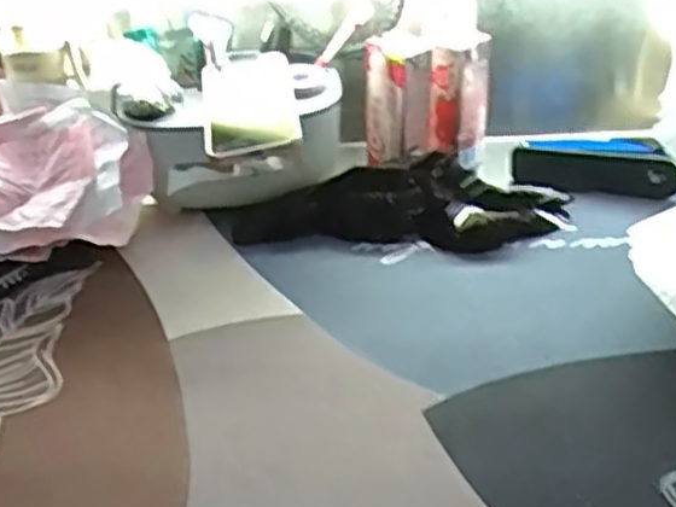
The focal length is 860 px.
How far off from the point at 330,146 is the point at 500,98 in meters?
0.28

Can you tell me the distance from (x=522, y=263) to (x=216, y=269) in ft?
0.86

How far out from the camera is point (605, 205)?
2.673 feet

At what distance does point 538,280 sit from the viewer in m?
0.72

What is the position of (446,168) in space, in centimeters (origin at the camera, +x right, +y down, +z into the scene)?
(10.1, -7.9, 80.3)

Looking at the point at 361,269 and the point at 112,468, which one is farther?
the point at 361,269

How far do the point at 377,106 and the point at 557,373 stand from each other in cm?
35.6

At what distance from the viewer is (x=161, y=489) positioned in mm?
540

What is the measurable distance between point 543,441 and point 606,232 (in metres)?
0.29

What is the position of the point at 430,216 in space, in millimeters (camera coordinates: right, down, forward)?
(85, -34, 796)

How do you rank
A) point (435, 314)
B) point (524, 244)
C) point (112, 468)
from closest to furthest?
1. point (112, 468)
2. point (435, 314)
3. point (524, 244)

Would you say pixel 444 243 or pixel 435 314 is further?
pixel 444 243

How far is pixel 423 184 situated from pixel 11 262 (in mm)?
368

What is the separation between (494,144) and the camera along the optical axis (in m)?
0.89

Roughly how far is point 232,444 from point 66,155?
326 mm

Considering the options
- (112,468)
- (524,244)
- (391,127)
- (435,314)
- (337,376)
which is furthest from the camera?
(391,127)

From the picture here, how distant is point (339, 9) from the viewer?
3.104 ft

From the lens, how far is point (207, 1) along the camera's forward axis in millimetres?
850

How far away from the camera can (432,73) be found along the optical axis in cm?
83.4

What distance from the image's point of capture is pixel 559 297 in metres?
0.70

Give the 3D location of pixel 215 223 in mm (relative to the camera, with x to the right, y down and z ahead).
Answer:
(-115, -28, 805)

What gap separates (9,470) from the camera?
561 millimetres

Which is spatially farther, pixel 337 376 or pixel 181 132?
pixel 181 132
